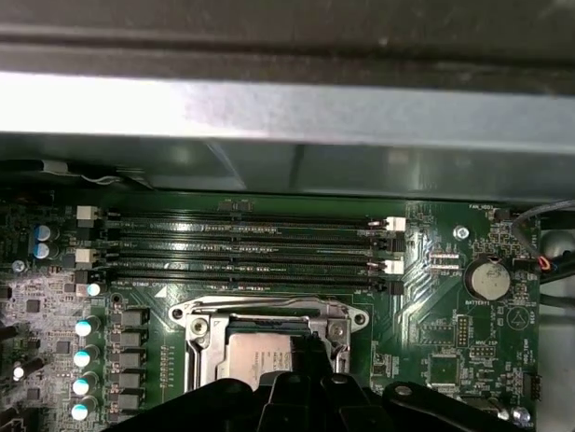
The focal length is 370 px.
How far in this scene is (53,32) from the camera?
0.138 feet

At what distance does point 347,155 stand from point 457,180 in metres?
0.060

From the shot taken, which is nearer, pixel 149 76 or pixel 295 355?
pixel 149 76

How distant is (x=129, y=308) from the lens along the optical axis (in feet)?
0.613

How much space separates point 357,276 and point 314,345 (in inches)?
1.87

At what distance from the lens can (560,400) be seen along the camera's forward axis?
0.672 ft

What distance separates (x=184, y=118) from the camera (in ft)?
0.142

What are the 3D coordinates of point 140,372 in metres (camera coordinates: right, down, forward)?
(-0.074, 0.079, 0.182)

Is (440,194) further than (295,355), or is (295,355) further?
(440,194)

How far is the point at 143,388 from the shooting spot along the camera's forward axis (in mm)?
185

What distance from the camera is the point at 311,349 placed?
0.496 feet

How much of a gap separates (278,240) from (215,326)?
53mm

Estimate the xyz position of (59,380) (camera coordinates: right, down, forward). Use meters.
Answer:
(-0.117, 0.084, 0.185)

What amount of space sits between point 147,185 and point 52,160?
51mm

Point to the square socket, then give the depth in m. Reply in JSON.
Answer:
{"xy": [271, 345], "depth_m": 0.180}

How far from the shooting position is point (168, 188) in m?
0.191

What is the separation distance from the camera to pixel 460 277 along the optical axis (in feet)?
0.629

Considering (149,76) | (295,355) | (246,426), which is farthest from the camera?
(295,355)
